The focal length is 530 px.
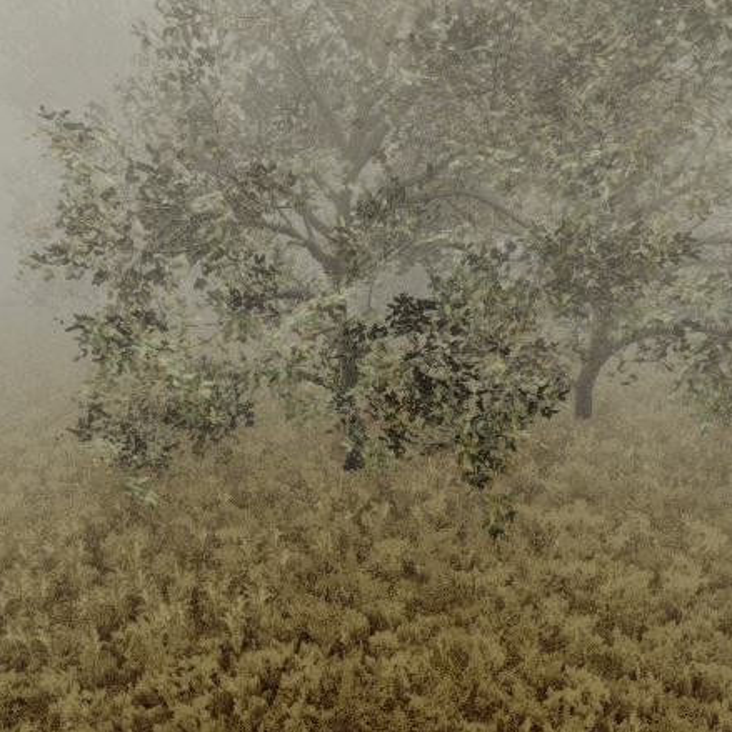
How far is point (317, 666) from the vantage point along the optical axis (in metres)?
6.11

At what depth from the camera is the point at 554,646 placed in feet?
22.3

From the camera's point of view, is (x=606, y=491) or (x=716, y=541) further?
(x=606, y=491)

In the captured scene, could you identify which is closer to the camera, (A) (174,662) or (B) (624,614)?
(A) (174,662)

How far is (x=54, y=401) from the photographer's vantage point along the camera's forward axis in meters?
17.4

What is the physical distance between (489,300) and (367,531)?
4631 millimetres

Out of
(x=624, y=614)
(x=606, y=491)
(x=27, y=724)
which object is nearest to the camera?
(x=27, y=724)

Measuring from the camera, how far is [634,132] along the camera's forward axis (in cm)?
696

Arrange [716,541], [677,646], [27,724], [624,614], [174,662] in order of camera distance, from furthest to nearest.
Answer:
[716,541], [624,614], [677,646], [174,662], [27,724]

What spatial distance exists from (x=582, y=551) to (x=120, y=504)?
8.13 metres

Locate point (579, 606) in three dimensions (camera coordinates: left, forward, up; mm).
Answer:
(-3083, 7576, -3512)

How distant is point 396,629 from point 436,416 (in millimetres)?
3054

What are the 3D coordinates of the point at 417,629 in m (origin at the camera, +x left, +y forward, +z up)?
(-0.68, 6.85, -3.54)

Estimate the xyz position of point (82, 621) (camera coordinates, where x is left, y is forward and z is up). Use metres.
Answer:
(3.90, 6.88, -3.52)

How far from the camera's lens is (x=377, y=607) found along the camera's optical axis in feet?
23.5

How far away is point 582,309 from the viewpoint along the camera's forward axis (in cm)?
1652

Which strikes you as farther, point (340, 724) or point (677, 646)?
point (677, 646)

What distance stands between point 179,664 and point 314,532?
3.17 meters

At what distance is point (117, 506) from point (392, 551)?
5267mm

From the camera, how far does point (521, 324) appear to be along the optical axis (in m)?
9.42

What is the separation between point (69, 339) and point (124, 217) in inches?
915

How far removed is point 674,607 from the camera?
7.29 meters

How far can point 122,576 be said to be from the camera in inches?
287
